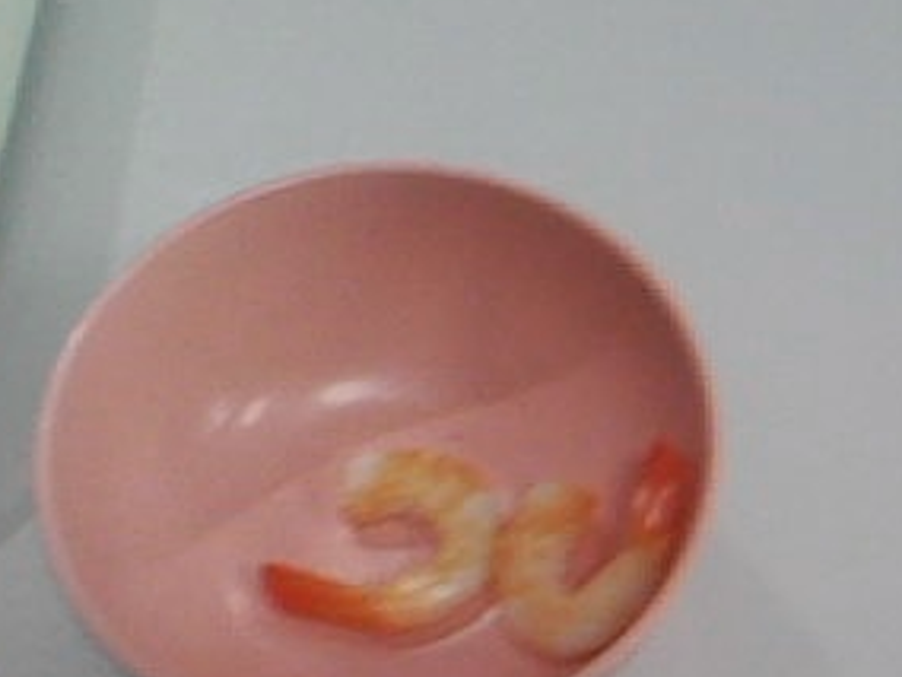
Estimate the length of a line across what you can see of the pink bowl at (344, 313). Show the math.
Real size ≈ 13.1 cm
Edge pixels: (36, 459), (713, 459)
Apparent size = 713 − 36 = 677 px
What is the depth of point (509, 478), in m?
0.347
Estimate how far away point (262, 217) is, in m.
0.339
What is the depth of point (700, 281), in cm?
38.7
